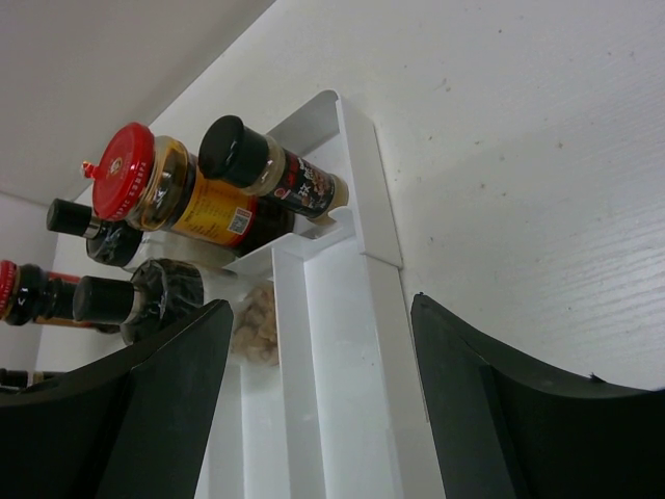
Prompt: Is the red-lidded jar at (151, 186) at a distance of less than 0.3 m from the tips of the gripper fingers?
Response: Yep

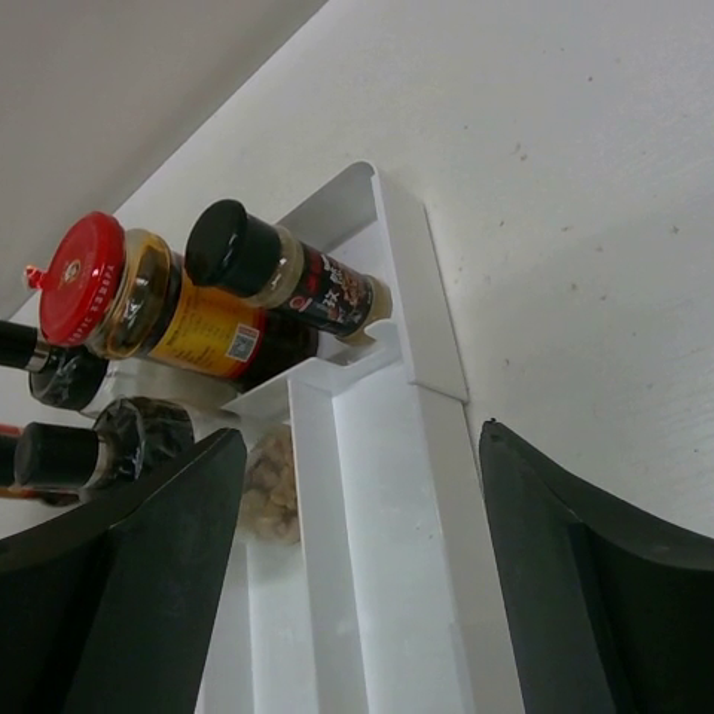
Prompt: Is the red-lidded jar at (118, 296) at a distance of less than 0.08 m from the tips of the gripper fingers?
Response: Nope

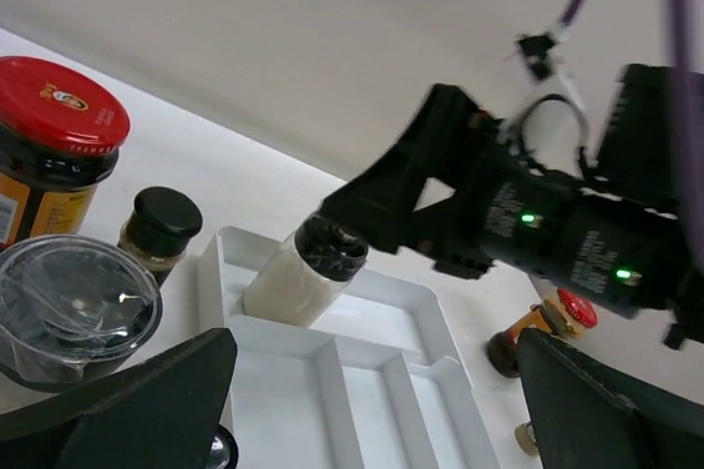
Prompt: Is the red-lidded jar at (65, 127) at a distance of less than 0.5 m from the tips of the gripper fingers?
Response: Yep

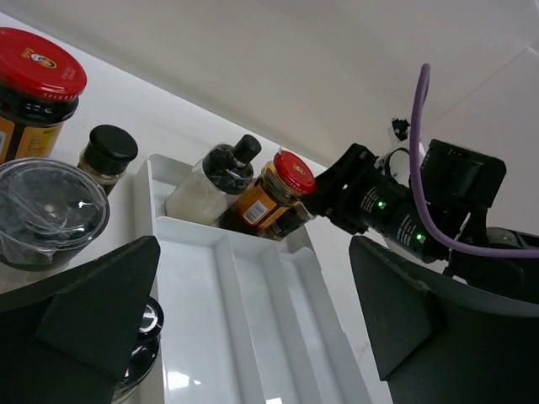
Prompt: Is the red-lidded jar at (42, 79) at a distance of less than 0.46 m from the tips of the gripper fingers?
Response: Yep

